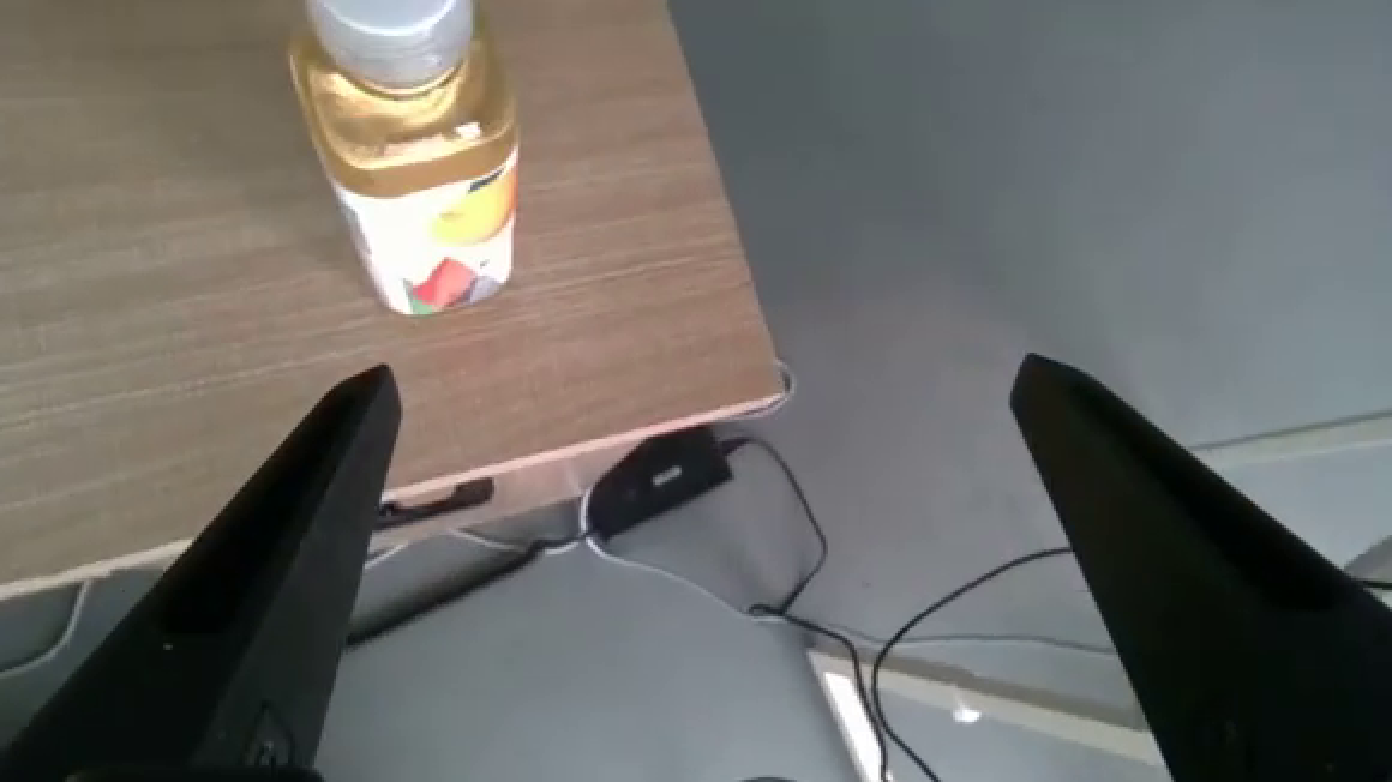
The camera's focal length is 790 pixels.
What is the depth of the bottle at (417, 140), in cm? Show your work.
Physical size ~ 5.9 cm
Edges: (328, 171), (515, 108)
Size in the image = sqrt((515 - 328)**2 + (171 - 108)**2) = 197 px
Distance from the camera = focal length * physical size / size in the image = 790 * 5.9 / 197 = 23.7 cm
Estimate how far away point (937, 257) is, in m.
1.234
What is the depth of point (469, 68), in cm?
22.5
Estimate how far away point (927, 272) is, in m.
1.228
